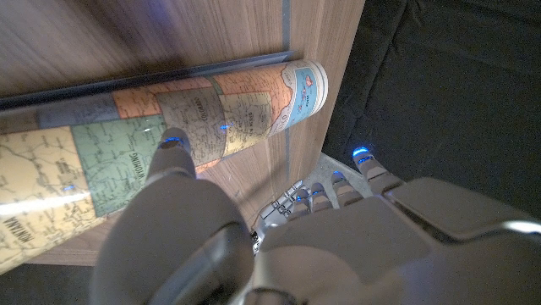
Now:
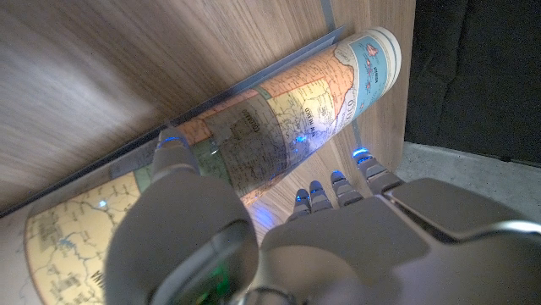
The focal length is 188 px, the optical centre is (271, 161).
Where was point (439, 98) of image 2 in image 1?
[349, 127]
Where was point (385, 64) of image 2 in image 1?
[315, 95]
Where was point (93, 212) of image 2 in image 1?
[14, 158]
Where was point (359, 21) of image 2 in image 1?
[308, 49]
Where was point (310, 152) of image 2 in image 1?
[245, 147]
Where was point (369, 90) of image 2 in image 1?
[300, 111]
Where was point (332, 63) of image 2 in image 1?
[278, 81]
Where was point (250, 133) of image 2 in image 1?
[198, 120]
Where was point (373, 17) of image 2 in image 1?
[318, 51]
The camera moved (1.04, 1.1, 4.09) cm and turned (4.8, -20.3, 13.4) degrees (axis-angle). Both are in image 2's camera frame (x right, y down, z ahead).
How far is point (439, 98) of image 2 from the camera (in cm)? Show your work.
In image 1: (349, 127)
Lens distortion: small
Corrected for the turn = (349, 127) rotated by (-4.8, 20.3, -13.4) degrees = (430, 107)
Parallax in x = 430 − 439 = -9 px, too small to triangulate
Depth ≈ 65.4 cm
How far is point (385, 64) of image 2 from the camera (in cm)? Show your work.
In image 1: (315, 95)
Lens distortion: small, but non-square pixels can throw off triangulation
Depth ≈ 24.7 cm
